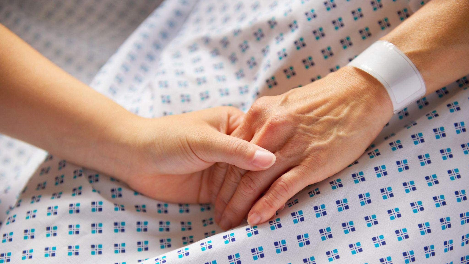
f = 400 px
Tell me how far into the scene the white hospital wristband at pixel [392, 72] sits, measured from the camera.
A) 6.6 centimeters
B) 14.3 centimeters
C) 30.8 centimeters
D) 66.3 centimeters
C
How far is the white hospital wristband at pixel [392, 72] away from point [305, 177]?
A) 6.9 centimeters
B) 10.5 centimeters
B
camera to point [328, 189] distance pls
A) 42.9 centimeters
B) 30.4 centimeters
B
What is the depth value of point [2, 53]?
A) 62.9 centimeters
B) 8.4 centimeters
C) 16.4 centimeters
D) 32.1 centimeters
D
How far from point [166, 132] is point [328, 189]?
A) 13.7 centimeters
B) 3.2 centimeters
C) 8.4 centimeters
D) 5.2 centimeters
A
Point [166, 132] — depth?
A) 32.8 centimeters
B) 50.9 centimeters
A
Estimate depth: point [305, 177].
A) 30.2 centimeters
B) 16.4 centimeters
A
